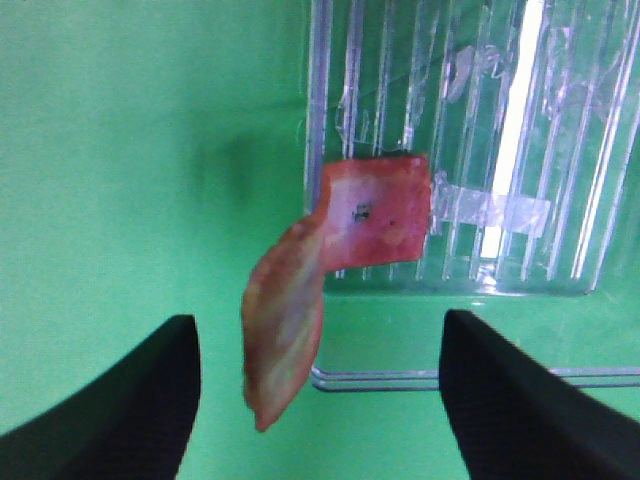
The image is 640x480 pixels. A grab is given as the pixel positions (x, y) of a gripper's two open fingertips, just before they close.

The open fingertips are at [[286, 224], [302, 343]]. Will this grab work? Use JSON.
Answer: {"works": false, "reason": "too_narrow"}

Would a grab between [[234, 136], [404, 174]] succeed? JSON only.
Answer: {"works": false, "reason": "misses"}

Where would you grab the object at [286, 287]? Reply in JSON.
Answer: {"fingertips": [[202, 284], [359, 289]]}

